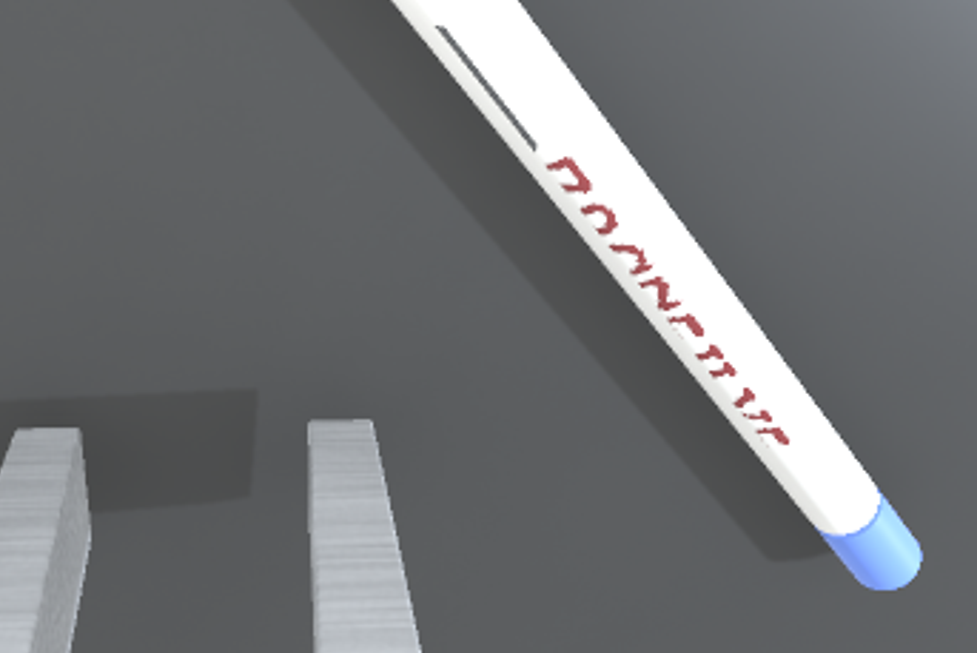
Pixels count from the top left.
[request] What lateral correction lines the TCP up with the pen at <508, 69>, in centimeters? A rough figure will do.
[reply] Right 3 cm
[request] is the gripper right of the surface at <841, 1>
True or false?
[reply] False
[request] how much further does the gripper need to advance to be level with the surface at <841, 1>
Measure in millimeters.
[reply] ~13 mm
